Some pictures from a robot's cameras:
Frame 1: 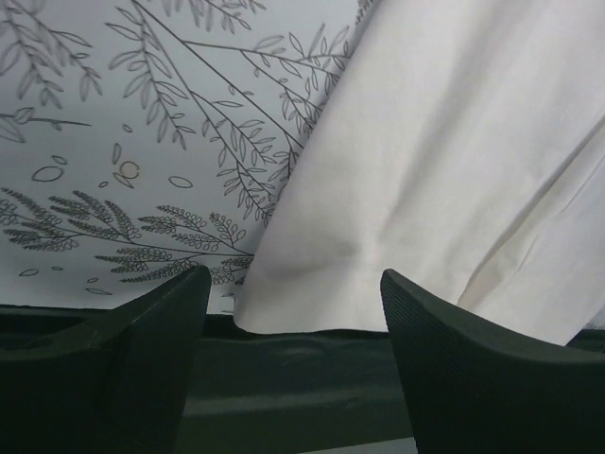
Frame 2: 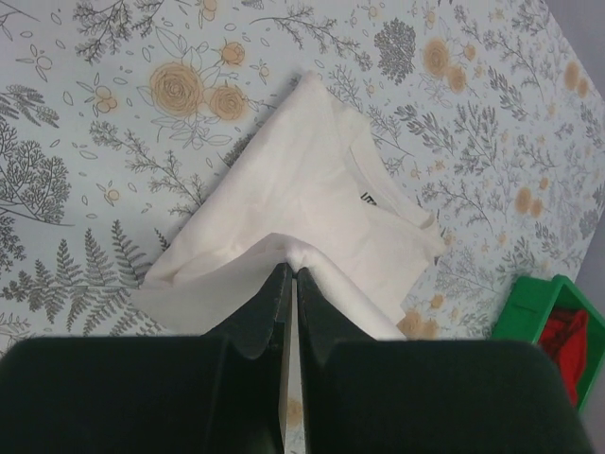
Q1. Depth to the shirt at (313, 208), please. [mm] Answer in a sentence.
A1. I'd say 359 mm.

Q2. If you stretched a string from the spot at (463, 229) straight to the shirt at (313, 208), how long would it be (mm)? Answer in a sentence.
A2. My estimate is 234 mm.

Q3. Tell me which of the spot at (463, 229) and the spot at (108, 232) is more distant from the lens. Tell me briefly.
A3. The spot at (463, 229), by depth.

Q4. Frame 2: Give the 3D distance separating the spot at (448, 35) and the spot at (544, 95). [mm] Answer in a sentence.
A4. I'd say 212 mm.

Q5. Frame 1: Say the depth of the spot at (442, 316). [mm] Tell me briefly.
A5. 92 mm or so.

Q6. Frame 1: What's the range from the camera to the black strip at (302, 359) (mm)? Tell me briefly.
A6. 209 mm or so.

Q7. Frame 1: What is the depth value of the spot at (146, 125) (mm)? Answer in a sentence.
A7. It's roughly 114 mm from the lens.

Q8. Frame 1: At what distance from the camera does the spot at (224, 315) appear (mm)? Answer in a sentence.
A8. I'd estimate 171 mm.

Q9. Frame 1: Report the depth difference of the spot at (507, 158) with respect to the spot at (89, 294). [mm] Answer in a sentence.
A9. The spot at (507, 158) is farther by 23 mm.

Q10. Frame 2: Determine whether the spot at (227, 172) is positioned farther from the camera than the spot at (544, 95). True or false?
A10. false

